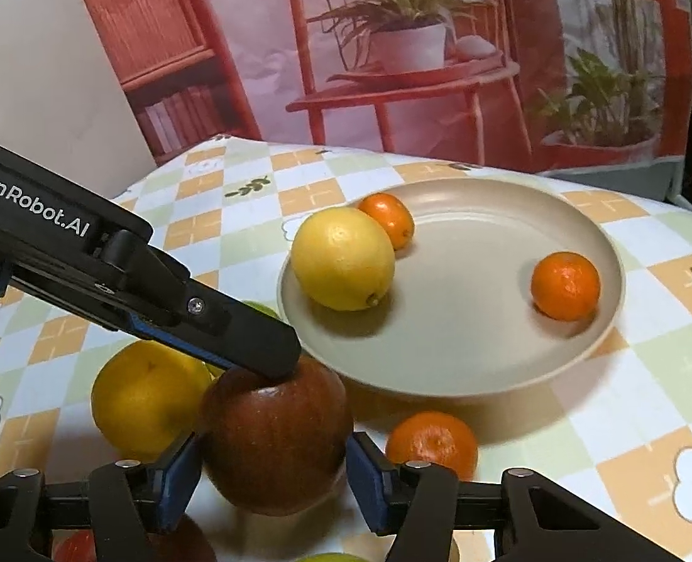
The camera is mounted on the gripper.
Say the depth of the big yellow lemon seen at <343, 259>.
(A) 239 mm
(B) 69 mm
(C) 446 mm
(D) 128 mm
A
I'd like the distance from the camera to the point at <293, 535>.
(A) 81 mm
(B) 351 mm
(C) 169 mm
C
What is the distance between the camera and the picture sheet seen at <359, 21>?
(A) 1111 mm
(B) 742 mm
B
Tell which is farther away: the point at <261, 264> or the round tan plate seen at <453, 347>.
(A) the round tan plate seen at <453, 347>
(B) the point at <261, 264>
B
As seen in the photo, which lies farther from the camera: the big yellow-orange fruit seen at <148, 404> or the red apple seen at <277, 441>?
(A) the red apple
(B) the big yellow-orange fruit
B
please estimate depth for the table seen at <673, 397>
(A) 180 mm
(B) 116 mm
A
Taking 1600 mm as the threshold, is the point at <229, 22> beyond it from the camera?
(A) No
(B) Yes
A
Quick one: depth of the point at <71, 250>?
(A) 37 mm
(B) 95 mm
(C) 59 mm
B
